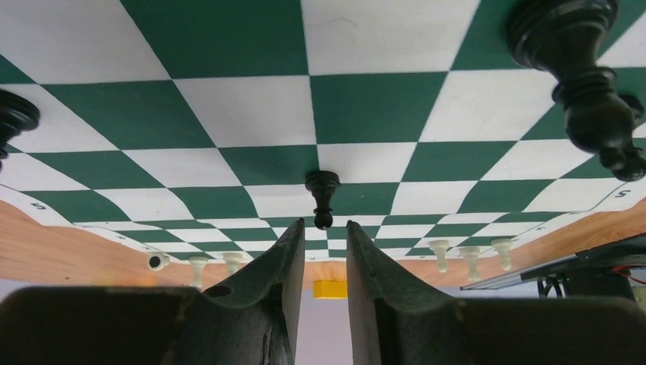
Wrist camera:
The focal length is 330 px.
From the lens, pixel (306, 247) is about 11 in away.
distance from pixel (530, 147) to pixel (156, 266) is roughly 12 in
The 3D distance between pixel (289, 130) and pixel (306, 247) comes to 7 in.
